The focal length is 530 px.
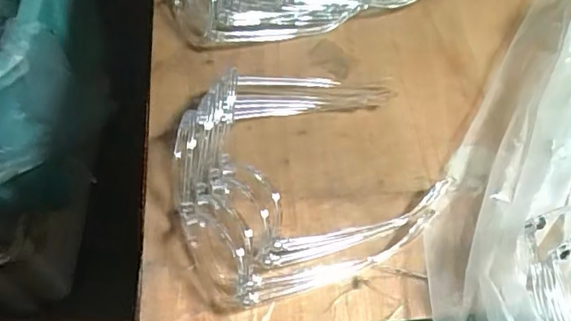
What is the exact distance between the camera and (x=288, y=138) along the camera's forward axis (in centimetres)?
39.2

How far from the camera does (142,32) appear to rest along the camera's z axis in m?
0.926

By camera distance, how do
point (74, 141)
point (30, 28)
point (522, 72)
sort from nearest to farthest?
1. point (522, 72)
2. point (30, 28)
3. point (74, 141)

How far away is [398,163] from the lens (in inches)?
15.16

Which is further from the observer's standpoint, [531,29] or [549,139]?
[531,29]

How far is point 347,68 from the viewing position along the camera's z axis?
43.2 cm

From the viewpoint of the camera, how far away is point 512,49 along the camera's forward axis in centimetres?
43.7

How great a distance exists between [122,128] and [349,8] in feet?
1.234

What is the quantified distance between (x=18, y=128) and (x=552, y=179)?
1.888 feet

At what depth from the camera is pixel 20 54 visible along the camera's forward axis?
56.3 centimetres

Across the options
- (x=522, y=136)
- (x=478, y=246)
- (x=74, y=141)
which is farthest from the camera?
(x=74, y=141)

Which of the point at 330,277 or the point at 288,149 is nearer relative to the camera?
the point at 330,277

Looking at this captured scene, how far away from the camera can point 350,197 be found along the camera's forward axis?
0.370m

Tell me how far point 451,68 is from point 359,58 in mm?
79

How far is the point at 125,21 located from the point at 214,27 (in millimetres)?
563

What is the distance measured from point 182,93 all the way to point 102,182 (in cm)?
40.9

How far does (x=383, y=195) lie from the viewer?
37.2 centimetres

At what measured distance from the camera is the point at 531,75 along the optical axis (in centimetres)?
42.0

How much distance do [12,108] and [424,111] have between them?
0.471 metres

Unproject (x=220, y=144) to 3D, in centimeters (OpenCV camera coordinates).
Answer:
(-4.5, -1.1, 37.0)

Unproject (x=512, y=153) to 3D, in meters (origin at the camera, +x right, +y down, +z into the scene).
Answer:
(0.157, -0.005, 0.361)

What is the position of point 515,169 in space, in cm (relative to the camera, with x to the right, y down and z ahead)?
(15.4, 0.6, 35.2)

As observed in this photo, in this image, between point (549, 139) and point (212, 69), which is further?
point (212, 69)
